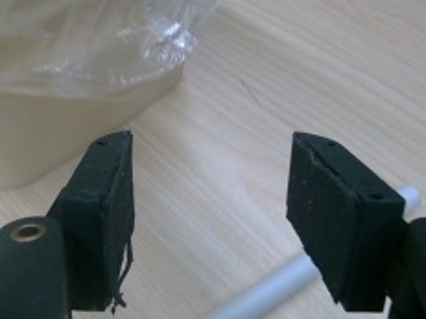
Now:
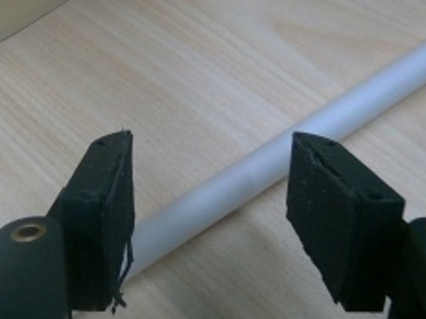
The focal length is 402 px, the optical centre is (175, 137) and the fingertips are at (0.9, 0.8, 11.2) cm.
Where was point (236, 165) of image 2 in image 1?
[217, 310]
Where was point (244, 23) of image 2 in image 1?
[223, 182]
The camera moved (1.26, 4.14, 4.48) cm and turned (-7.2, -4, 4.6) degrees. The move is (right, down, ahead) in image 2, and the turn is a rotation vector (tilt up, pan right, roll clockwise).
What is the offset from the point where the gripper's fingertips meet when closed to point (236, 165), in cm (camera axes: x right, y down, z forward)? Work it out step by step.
Same point in image 1: (217, 310)
Lens distortion: small
Without the rotation = (217, 310) rotated by (7.2, 4, -4.6) degrees = (255, 250)
Shift in y = 250 - 165 = 85 px
Pixels from centre = 250 - 137 = 113 px
Depth = (focal length · move down - pixels from centre · move ahead) / shift = (402 · 4.14 - 113 · 4.48) / 85 = (1664.28 - 506.24) / 85 = 1158.04 / 85 = 13.6 cm
Right of the camera = (x - centre x) · depth / focal length = (236 - 175) · 13.6 / 402 = 2.1 cm
Down from the camera = (y - centre y) · depth / focal length = (165 - 137) · 13.6 / 402 = 0.9 cm
From the fingertips = (right, down, depth) - fingertips = (2.1, 0.9, 13.6) - (0.9, 0.8, 11.2) = (1.2, 0.1, 2.4) cm
Between the fingers? no
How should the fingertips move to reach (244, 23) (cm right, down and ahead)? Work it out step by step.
Same point in image 1: (223, 182)
Lens distortion: small
Without the rotation = (223, 182) rotated by (7.2, 4, -4.6) degrees = (253, 126)
Shift in y = 126 - 23 = 103 px
Pixels from centre = 126 - 137 = -11 px
Depth = (focal length · move down - pixels from centre · move ahead) / shift = (402 · 4.14 - (-11) · 4.48) / 103 = (1664.28 - (-49.28)) / 103 = 1713.56 / 103 = 16.6 cm
Right of the camera = (x - centre x) · depth / focal length = (244 - 175) · 16.6 / 402 = 2.8 cm
Down from the camera = (y - centre y) · depth / focal length = (23 - 137) · 16.6 / 402 = -4.7 cm
From the fingertips = (right, down, depth) - fingertips = (2.8, -4.7, 16.6) - (0.9, 0.8, 11.2) = (1.9, -5.5, 5.4) cm
Between the fingers? no
